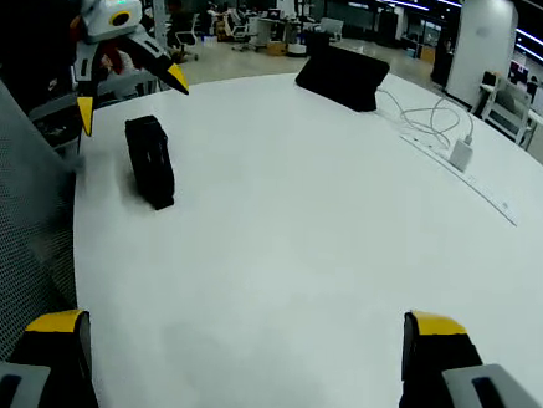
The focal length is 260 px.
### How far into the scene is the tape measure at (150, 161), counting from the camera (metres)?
0.264 metres

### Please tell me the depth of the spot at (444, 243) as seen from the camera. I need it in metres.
0.286 metres

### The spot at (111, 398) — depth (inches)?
5.2 inches

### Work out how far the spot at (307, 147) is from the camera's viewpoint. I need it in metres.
0.420 metres

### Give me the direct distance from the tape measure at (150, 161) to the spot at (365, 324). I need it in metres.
0.271 metres

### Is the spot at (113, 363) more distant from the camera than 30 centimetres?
no

